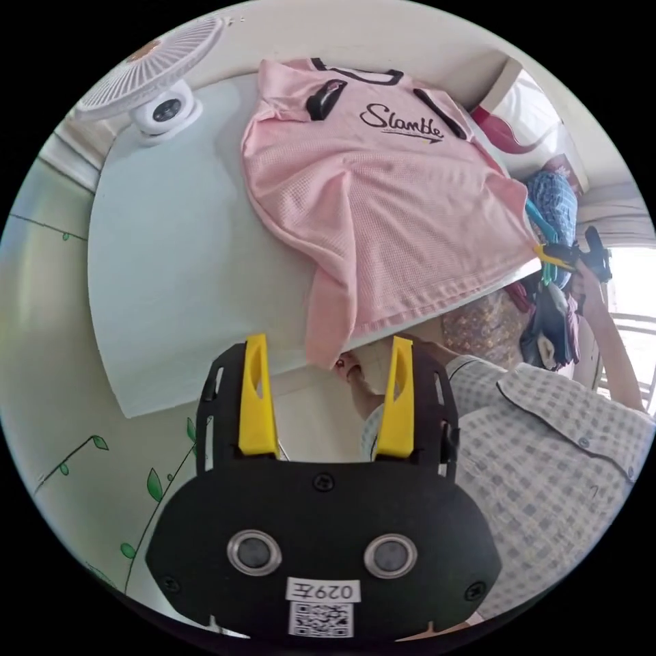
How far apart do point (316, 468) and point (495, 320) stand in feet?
2.823

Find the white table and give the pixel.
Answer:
(171, 273)

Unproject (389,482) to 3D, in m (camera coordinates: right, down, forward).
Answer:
(0.017, 0.043, 0.046)

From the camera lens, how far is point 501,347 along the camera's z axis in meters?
0.626

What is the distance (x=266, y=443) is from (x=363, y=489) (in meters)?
0.038

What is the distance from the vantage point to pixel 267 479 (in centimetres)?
4.6

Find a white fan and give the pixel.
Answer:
(157, 76)

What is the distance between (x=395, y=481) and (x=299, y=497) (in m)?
0.028

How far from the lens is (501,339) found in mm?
618

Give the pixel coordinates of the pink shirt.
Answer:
(383,198)

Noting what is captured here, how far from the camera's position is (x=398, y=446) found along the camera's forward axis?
0.062 metres

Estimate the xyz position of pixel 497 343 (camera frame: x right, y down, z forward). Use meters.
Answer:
(0.685, 0.033, 0.621)

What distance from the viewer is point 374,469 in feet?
0.161

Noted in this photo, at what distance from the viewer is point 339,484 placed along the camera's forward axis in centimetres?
4.6

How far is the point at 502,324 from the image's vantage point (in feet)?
1.982

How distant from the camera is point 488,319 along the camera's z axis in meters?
0.601
